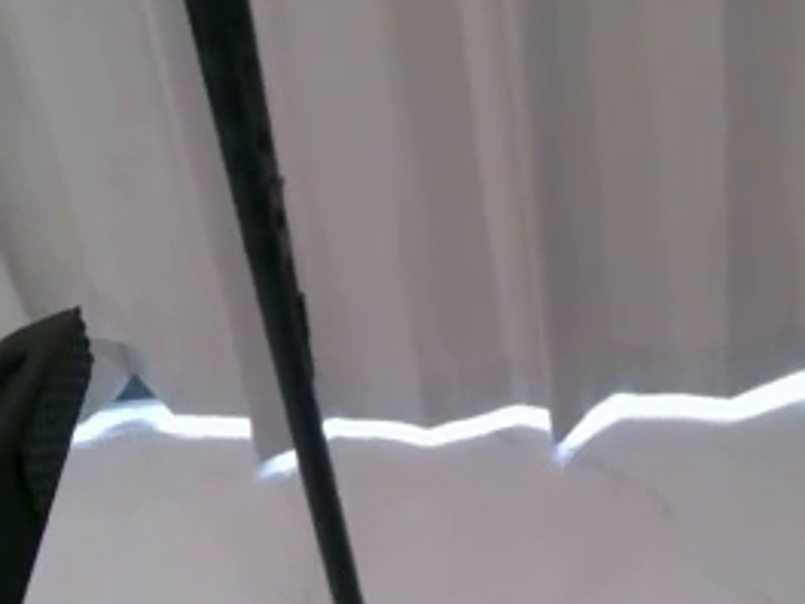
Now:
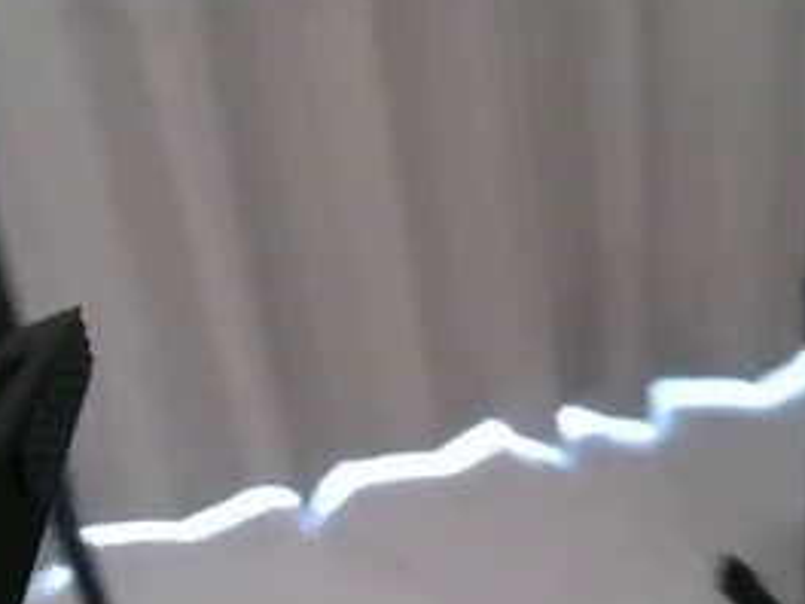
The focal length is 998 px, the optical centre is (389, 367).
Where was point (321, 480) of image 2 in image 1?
[589, 410]
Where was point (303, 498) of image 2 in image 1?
[563, 424]
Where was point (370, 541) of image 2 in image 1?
[634, 481]
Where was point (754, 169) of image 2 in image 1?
out of view
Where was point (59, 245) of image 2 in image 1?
[335, 108]
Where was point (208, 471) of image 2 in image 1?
[464, 384]
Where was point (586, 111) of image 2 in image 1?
out of view
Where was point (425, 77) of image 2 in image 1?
out of view
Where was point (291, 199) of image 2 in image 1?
[598, 75]
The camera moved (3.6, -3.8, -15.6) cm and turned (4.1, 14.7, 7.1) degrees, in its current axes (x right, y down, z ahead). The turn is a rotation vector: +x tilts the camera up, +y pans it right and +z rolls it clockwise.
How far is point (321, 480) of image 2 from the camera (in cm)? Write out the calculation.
Match in image 1: (589, 410)
Lens distortion: small
Without the rotation = (589, 410) rotated by (-4.1, -14.7, -7.1) degrees = (339, 472)
Disparity in x = 339 - 321 = 18 px
Pixels from centre = 339 - 389 = -50 px
Depth = (focal length × move right - pixels from centre × move ahead) / disparity = (998 × 3.6 - (-50) × (-15.6)) / 18 = (3592.8 - 780) / 18 = 2812.8 / 18 = 156.3 cm
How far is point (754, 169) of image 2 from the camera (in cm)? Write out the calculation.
Match in image 1: out of view, so can't triangulate
Estimated depth ≈ 150.4 cm
